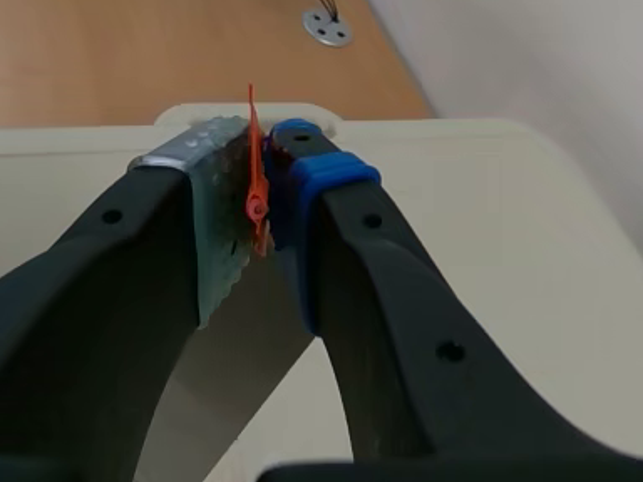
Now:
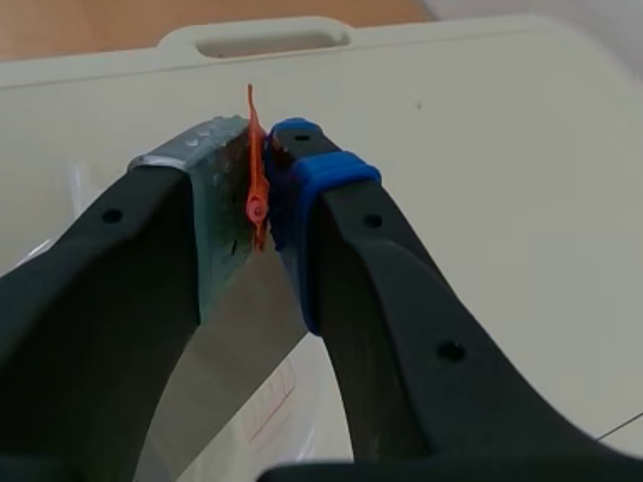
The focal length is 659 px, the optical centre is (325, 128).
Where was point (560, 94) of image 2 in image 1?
[525, 203]
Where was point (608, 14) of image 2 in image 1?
[583, 117]
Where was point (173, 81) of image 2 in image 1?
hidden
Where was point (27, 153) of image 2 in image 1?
[26, 222]
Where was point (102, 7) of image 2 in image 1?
[105, 47]
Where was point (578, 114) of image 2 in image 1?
[539, 224]
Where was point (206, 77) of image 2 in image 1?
hidden
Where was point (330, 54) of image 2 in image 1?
hidden
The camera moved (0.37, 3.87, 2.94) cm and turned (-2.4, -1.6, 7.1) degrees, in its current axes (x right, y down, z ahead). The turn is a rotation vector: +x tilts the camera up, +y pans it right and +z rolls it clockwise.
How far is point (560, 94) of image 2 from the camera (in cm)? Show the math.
In image 1: (525, 203)
Lens distortion: small
Without the rotation = (525, 203) rotated by (2.4, 1.6, -7.1) degrees = (551, 149)
Disparity in y = 149 - 94 = 55 px
Pixels from centre = 149 - 128 = 21 px
Depth = (focal length * move down - pixels from centre * move ahead) / disparity = (659 * 3.87 - 21 * 2.94) / 55 = (2550.33 - 61.74) / 55 = 2488.59 / 55 = 45.2 cm
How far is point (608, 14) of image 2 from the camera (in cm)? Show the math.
In image 1: (583, 117)
Lens distortion: small
Without the rotation = (583, 117) rotated by (2.4, 1.6, -7.1) degrees = (600, 56)
Disparity in y = 56 - 14 = 42 px
Pixels from centre = 56 - 128 = -72 px
Depth = (focal length * move down - pixels from centre * move ahead) / disparity = (659 * 3.87 - (-72) * 2.94) / 42 = (2550.33 - (-211.68)) / 42 = 2762.01 / 42 = 65.8 cm
